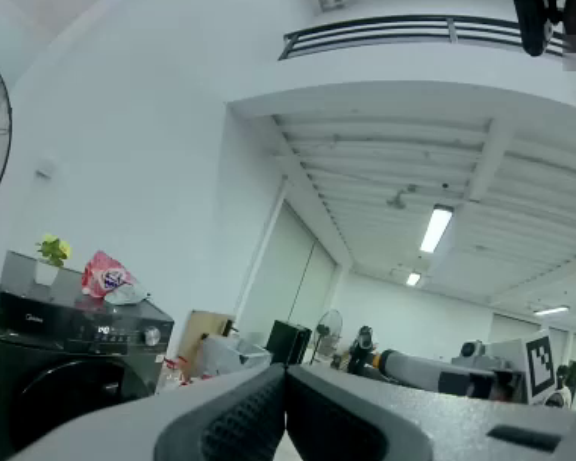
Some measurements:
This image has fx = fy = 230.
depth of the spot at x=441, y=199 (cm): 220.5
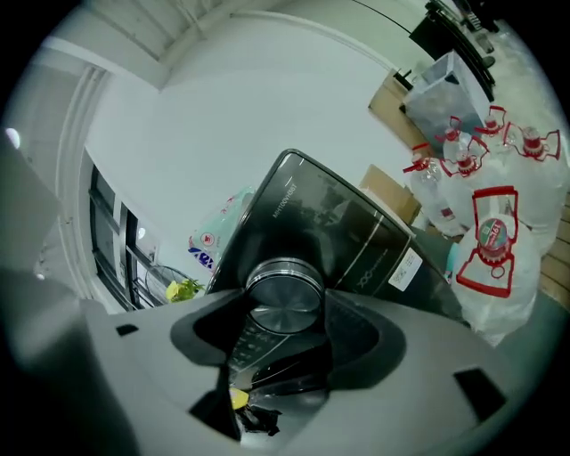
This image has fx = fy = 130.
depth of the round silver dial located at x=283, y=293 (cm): 8.8
